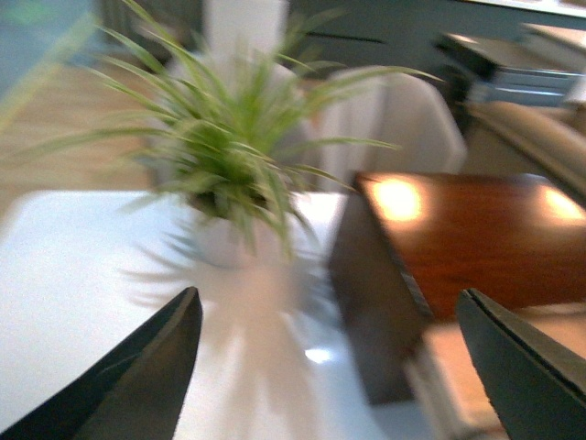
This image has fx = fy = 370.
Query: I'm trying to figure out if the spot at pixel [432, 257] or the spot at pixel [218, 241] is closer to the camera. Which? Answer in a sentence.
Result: Comparing how far the spot at pixel [432, 257] and the spot at pixel [218, 241] are from the camera, the nearer is the spot at pixel [432, 257].
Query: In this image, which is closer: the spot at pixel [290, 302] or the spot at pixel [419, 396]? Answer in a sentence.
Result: In the comparison between the spot at pixel [290, 302] and the spot at pixel [419, 396], the closer to the camera is the spot at pixel [419, 396].
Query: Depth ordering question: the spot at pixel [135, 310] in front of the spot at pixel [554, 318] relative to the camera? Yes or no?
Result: no
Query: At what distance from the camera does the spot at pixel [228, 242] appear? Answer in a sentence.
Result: Relative to the camera, the spot at pixel [228, 242] sits at a depth of 58.6cm.
